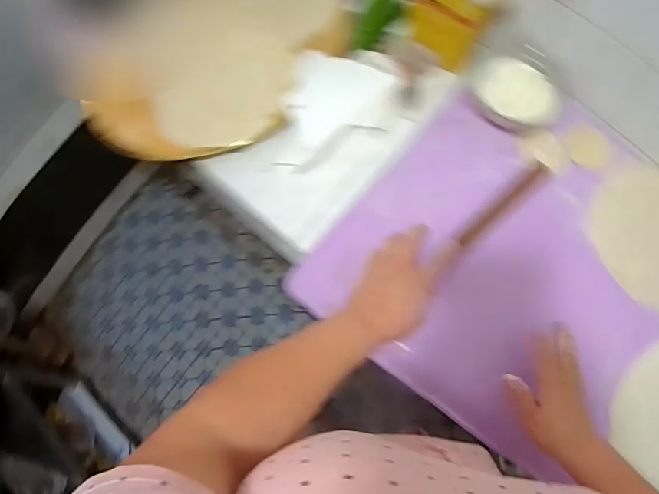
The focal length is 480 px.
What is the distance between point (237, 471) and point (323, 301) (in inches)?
12.74

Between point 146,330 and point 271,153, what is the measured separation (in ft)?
3.257

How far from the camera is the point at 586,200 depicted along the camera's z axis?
60.4 centimetres

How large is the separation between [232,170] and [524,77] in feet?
1.494

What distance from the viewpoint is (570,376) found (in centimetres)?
46.4

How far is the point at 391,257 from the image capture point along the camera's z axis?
510 mm

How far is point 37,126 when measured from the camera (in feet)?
4.859

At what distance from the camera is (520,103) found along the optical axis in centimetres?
63.9

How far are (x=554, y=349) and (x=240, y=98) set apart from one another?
1.767 ft

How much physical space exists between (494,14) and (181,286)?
1.200 metres

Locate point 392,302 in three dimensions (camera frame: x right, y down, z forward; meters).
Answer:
(0.064, 0.056, 0.478)

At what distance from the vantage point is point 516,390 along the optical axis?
454 millimetres

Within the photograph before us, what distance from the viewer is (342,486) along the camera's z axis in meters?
0.227

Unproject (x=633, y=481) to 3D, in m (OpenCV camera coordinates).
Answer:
(0.284, 0.230, 0.345)

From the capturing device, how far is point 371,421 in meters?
1.263

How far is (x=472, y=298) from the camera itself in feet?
1.938

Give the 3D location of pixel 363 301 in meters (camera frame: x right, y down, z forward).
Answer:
(0.033, 0.054, 0.472)
